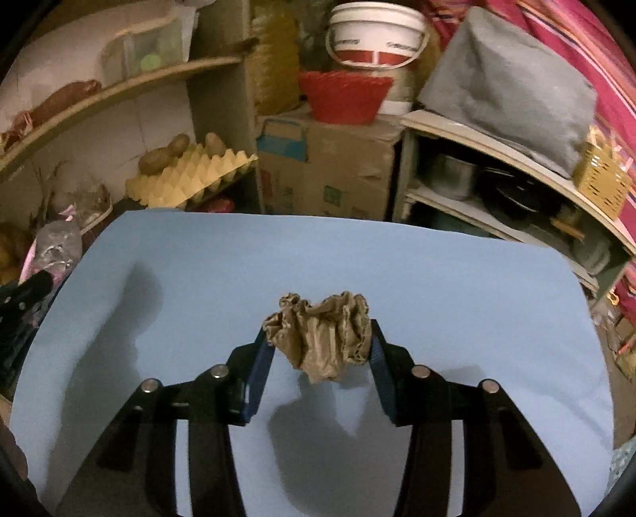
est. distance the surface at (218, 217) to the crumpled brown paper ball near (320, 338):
0.225 m
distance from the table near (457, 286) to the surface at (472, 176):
0.508 m
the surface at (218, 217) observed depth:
0.277 m
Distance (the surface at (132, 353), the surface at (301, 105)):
0.790 m
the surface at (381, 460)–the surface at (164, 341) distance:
0.189 m
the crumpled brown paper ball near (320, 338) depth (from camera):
0.109 m
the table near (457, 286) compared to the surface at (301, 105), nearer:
The table near (457, 286)
